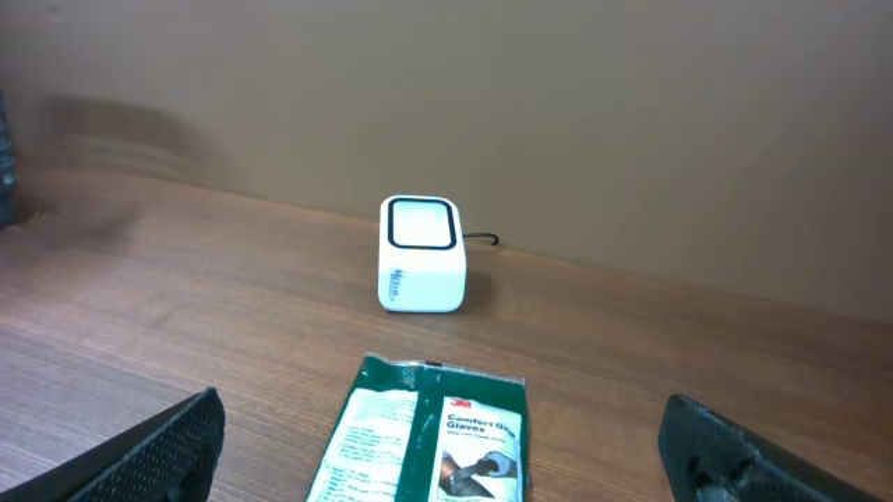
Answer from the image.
> In the wrist camera image, does the gripper need to move up or down to point straight at the package located at 429,437?
down
> Quick check: fingertips to the package located at 429,437, along the approach axis, how far (cm)?
15.6
> Measure the sideways offset of the package located at 429,437 from the jaws. In cm, please. Positive means left.
1.0
